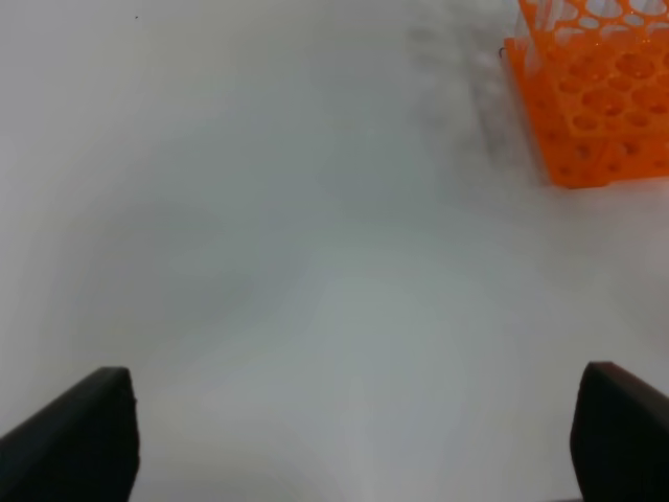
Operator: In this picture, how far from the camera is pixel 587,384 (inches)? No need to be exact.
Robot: 5 inches or so.
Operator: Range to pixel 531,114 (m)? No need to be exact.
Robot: Estimated at 0.55 meters.
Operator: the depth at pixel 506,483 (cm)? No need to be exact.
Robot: Approximately 37 centimeters.
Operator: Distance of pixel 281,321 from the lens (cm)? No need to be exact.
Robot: I'd estimate 44 centimeters.
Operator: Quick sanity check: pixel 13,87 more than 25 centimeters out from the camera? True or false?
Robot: true
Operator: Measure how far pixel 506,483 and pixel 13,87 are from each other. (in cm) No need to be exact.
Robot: About 54 centimeters.
